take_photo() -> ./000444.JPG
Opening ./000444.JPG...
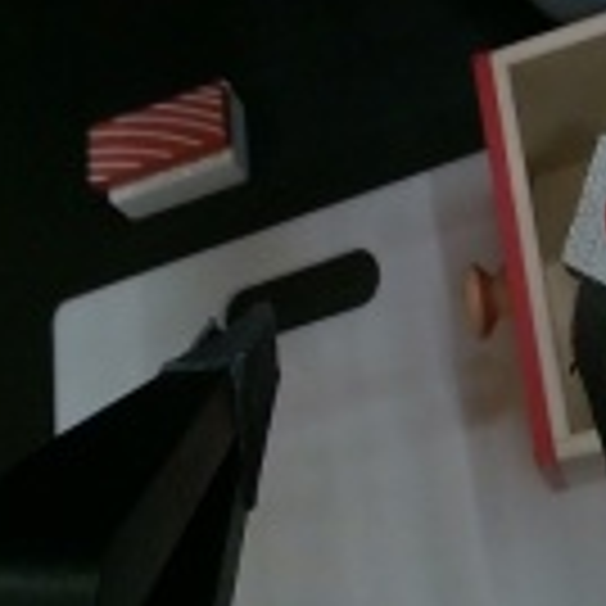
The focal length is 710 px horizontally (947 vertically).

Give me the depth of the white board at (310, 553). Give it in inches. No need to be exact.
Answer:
14 inches, roughly.
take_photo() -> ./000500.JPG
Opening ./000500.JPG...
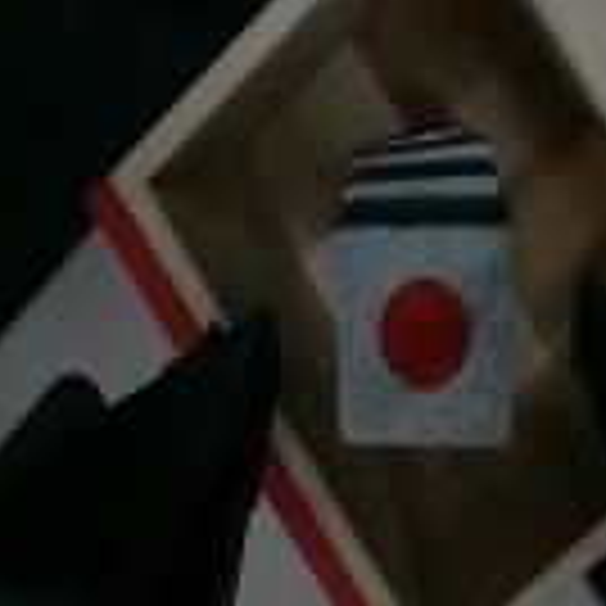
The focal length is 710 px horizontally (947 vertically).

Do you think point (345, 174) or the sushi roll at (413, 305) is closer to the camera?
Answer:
I'd say the sushi roll at (413, 305).
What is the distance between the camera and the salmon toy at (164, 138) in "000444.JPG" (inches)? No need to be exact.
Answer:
Roughly 16 inches from the viewpoint.
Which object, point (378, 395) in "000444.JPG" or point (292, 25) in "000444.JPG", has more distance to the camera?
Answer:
It would be point (292, 25) in "000444.JPG".
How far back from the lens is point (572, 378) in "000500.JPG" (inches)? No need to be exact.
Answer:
Point (572, 378) in "000500.JPG" sits about 9 inches away.
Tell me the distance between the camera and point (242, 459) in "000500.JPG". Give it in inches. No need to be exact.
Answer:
Roughly 5 inches.
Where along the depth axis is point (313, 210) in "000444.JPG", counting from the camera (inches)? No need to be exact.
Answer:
It's 15 inches away.
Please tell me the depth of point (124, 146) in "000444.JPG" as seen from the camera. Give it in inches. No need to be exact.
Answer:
It's 16 inches away.
